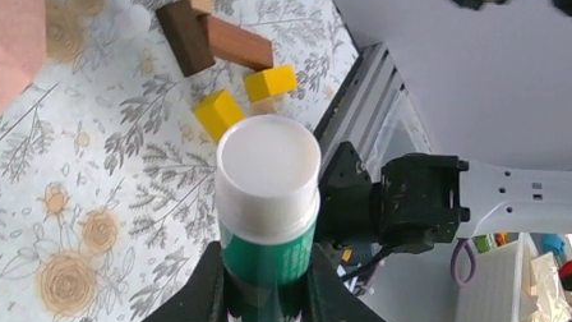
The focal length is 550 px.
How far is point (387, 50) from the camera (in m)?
0.793
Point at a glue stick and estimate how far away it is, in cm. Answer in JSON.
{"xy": [267, 147], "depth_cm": 9.3}
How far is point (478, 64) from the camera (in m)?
0.767
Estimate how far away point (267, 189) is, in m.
0.089
